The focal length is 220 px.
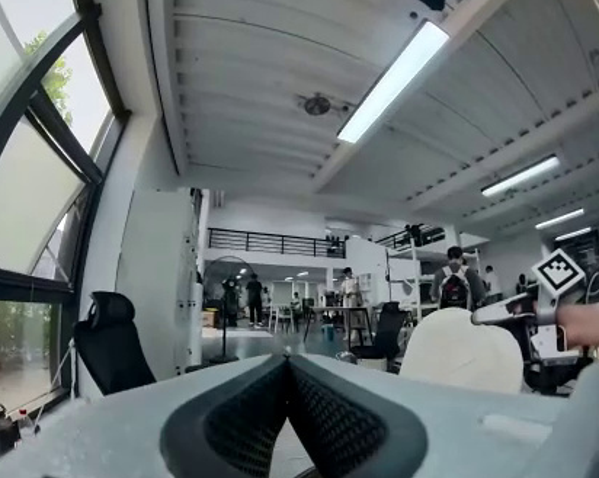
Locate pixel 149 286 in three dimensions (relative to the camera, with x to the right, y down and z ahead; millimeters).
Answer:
(-973, 309, 1221)

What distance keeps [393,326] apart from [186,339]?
8.387 ft

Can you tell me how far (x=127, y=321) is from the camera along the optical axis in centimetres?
91.7

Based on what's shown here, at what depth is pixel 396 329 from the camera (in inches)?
107.43

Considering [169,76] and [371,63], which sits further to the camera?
[371,63]

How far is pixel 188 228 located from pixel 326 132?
175.6cm

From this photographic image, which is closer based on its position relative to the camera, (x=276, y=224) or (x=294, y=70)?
(x=294, y=70)

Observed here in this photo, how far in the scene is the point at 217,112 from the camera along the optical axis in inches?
76.79

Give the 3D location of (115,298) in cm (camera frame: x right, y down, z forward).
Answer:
(-92.2, 29.7, 87.2)

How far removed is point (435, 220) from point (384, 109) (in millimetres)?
3321

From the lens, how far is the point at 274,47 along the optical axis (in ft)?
4.437

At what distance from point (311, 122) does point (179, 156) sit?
156.0cm

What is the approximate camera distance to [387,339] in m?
2.720

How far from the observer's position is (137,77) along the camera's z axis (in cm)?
114.4

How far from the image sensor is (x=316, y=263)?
507.3cm

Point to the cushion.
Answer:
[460,353]

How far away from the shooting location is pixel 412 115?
1982 millimetres

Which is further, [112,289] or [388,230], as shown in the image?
[388,230]
